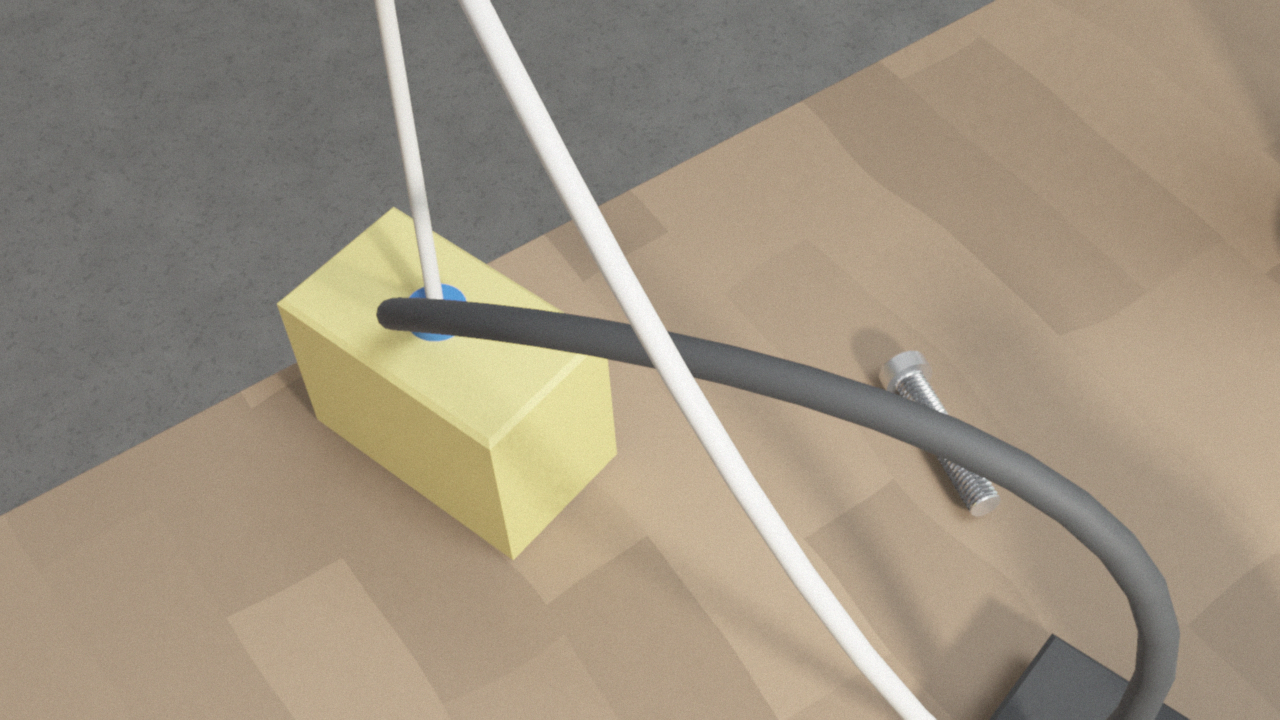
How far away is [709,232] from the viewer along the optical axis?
64.7 centimetres

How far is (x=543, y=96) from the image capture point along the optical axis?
1.989 m

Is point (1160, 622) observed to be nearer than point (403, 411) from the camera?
Yes

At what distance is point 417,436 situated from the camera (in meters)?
0.535

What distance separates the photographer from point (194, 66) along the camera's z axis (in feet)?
6.736

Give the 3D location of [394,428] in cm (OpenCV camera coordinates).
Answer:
(-8.5, 2.4, 54.5)

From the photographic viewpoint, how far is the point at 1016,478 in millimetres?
359

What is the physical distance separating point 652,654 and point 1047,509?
20.2 cm

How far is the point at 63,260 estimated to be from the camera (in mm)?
1853

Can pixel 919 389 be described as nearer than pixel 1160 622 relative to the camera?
No

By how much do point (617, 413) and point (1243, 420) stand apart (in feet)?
0.755

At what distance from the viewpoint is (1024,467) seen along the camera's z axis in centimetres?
35.8

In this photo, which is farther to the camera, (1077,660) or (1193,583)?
(1193,583)

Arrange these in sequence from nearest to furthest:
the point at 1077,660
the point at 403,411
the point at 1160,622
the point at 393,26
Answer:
the point at 1160,622 → the point at 393,26 → the point at 1077,660 → the point at 403,411

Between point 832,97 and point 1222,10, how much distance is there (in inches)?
7.34

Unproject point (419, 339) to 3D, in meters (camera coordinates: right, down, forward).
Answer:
(-0.073, -0.007, 0.526)

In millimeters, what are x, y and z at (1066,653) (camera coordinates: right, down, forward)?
(134, 92, 497)

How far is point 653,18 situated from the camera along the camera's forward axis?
207.1 centimetres

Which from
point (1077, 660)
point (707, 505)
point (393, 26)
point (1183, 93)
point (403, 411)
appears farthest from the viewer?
point (1183, 93)

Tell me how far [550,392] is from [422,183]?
3.09 inches

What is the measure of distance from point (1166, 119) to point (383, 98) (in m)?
1.453

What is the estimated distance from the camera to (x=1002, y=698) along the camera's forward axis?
1.691ft

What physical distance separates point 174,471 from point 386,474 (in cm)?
8.0
